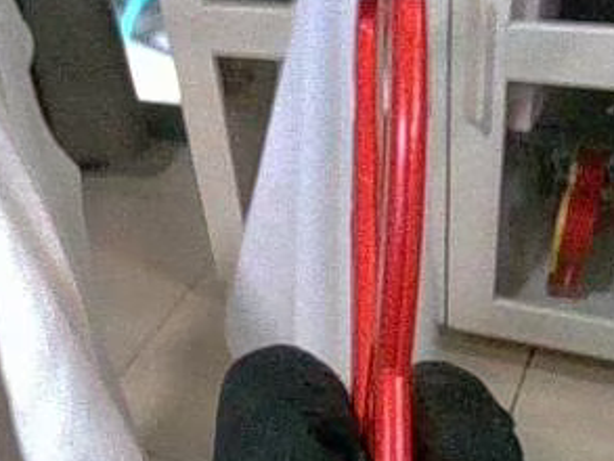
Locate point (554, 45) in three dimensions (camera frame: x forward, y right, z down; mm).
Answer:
(882, 249, -185)

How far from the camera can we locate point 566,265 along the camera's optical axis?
1.05m

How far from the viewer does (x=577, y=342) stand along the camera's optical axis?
107.8cm

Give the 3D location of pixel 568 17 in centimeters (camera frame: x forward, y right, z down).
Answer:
(88.6, 26.4, -21.3)

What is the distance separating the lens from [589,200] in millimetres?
991

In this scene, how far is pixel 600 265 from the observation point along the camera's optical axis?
1049 mm

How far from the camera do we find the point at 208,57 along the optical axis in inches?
41.32

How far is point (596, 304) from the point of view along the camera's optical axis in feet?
3.49

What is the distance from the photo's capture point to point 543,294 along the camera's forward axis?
1.09m

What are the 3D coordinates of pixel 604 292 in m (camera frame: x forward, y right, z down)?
(1.067, 0.371, 0.079)

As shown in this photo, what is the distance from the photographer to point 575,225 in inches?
40.04

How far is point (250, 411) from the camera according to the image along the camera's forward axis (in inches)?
3.07
